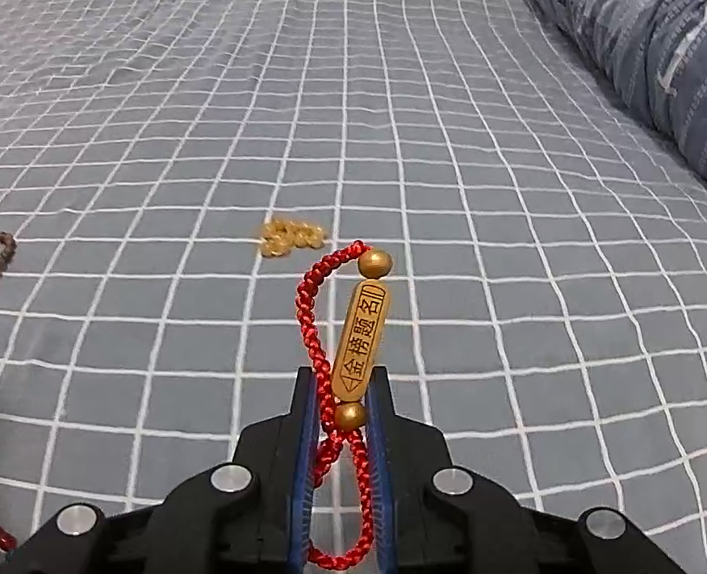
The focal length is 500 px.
**Question:** The gold charm at pixel (362, 338) and the surface at (612, 571): which is further from the camera?
**Answer:** The gold charm at pixel (362, 338), I'd say.

**Question:** Is the surface at (658, 143) less than 0.3 m away from where the picture was taken?
**Answer:** No.

**Question:** Is the surface at (338, 383) further back in the scene than the surface at (13, 546)?
**Answer:** No.

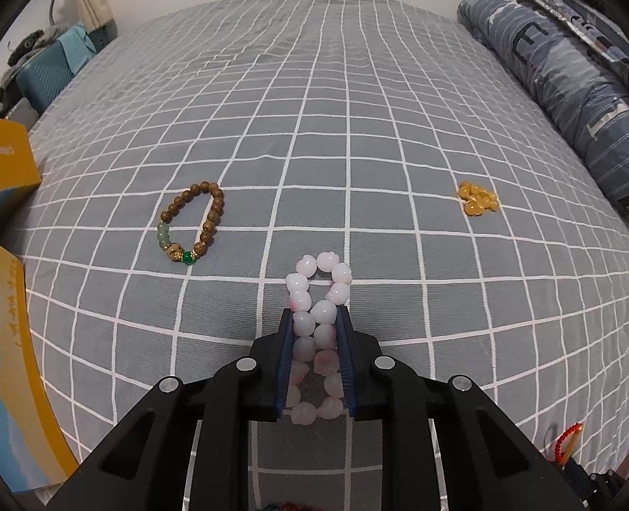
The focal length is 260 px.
**Question:** The surface at (320, 294) and the surface at (515, 138): which is further from the camera?
**Answer:** The surface at (515, 138), I'd say.

**Question:** Is the grey white-checked bedsheet at pixel (357, 150) less than 0.48 m away from where the picture was taken?
**Answer:** Yes.

**Question:** Is the surface at (413, 122) further back in the scene than the surface at (228, 373)?
**Answer:** Yes.

